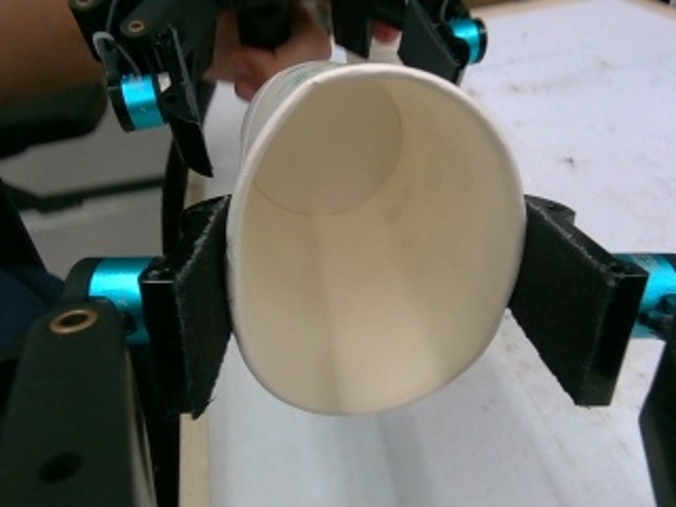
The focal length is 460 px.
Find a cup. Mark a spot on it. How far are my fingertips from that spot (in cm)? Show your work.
Where the fingertips would meet: pixel (371, 279), depth ≈ 11.2 cm
Cup: pixel (377, 216), depth ≈ 13.9 cm
Forward = object depth - fingertip depth = 13.9 - 11.2 = 2.7 cm
Right of the fingertips ≈ 0.4 cm
Down from the fingertips ≈ -1.7 cm
Total distance = sqrt(forward^2 + right^2 + down^2) = sqrt(2.7^2 + 0.4^2 + (-1.7)^2) = 3.2 cm
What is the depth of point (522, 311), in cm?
9.5
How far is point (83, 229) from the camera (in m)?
1.387
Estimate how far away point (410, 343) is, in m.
0.107
